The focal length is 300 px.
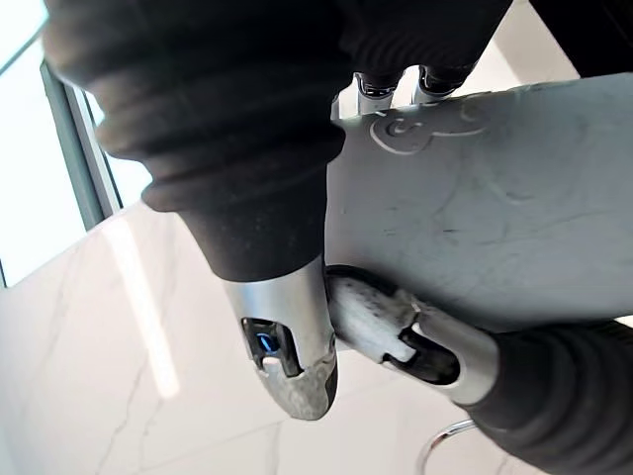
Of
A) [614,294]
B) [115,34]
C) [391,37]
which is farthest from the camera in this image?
[614,294]

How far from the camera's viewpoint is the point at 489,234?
0.09m

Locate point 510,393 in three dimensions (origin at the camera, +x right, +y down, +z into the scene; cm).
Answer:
(5.7, 4.1, 8.3)

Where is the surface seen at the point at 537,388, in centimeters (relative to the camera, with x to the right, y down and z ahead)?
(6.4, 3.9, 8.3)

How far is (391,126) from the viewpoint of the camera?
3.90 inches

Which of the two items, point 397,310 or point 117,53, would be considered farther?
point 397,310

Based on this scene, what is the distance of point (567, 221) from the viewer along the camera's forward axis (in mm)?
91

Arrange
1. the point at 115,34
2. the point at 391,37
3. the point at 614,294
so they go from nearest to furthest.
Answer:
the point at 115,34, the point at 391,37, the point at 614,294

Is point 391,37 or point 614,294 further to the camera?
point 614,294

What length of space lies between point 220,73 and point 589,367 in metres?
0.12

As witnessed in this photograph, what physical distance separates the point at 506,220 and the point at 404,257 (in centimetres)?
3.4

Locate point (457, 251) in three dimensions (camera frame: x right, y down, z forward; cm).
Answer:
(4.7, 0.1, 9.5)

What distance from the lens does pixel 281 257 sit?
63 mm

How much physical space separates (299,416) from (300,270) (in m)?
0.05

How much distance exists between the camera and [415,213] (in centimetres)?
9.6

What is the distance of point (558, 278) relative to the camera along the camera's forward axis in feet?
0.31

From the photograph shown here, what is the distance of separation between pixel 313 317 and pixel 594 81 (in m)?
0.11

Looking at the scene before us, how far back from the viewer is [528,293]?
95mm

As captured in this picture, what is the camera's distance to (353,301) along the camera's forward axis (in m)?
0.08

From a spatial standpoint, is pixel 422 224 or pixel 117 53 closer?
pixel 117 53

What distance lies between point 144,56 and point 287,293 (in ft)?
0.16

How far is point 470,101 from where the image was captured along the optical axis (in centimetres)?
9.7

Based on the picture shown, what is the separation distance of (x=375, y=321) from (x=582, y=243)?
69mm
